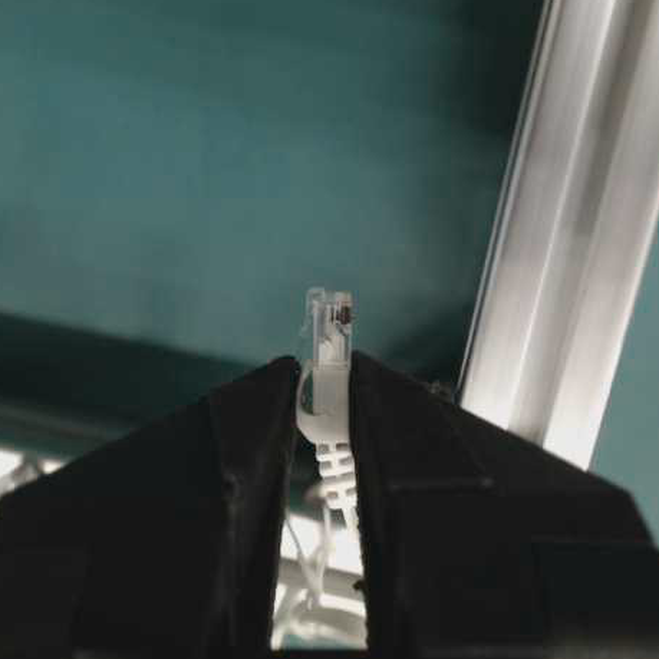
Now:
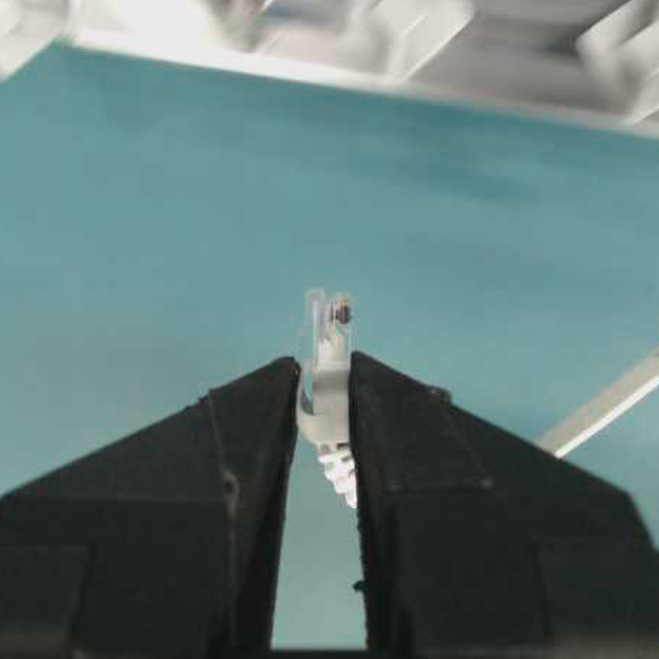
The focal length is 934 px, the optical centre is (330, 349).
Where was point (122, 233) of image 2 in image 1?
out of view
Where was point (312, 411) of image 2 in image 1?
moved
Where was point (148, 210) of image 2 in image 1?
out of view
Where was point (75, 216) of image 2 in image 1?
out of view
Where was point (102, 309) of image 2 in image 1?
out of view
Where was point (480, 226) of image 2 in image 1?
out of view
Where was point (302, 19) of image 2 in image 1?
out of view
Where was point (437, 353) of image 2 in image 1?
out of view
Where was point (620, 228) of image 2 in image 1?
out of view
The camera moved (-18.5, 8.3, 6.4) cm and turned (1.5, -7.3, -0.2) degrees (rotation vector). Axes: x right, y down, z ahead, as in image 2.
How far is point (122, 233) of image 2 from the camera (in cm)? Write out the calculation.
Same point in image 1: out of view, so can't triangulate
Depth by eye: about 25.3 cm
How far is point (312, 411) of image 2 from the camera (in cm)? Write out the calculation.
Same point in image 1: it moved, so can't triangulate
Depth by eye: about 14.1 cm
